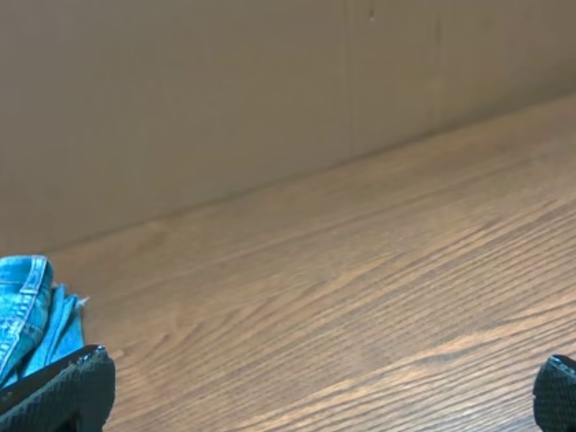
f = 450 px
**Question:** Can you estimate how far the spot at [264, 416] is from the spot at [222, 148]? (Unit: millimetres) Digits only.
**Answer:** 368

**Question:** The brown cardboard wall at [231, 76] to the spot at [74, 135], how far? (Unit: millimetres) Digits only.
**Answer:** 192

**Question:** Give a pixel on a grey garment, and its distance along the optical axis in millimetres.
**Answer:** Not visible

